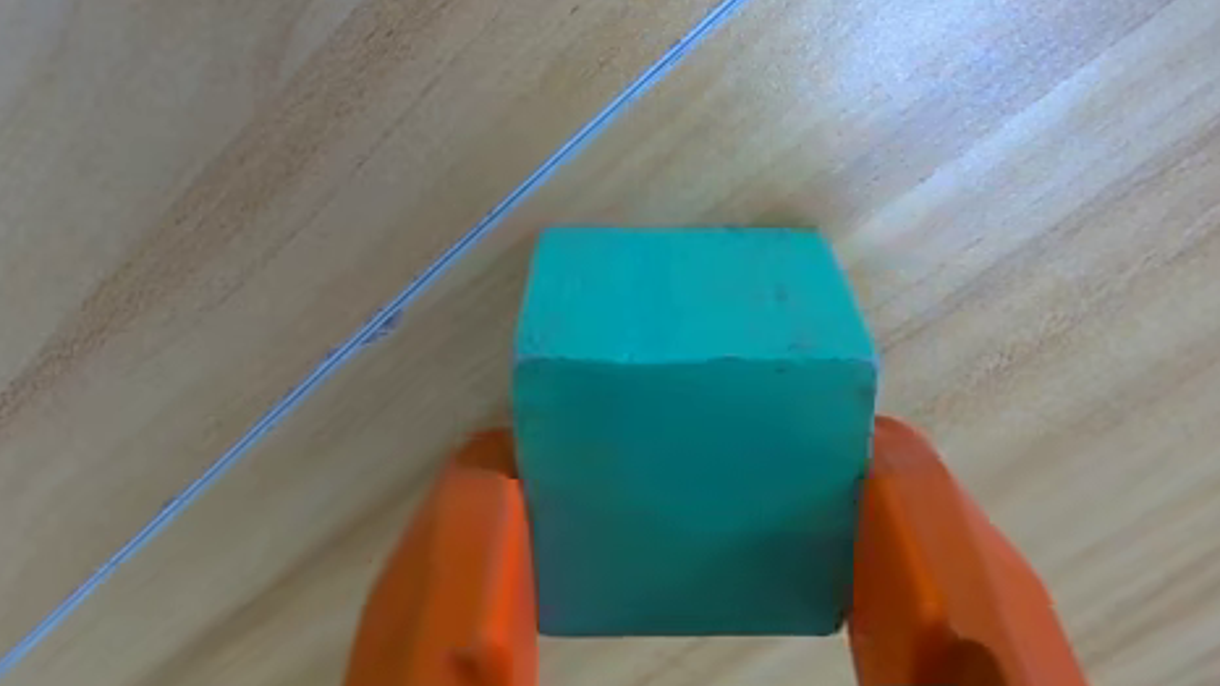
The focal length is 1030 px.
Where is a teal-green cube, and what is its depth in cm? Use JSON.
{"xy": [695, 367], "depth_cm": 11.2}
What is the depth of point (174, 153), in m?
0.141
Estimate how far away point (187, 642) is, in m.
0.187
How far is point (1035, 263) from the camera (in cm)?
14.8
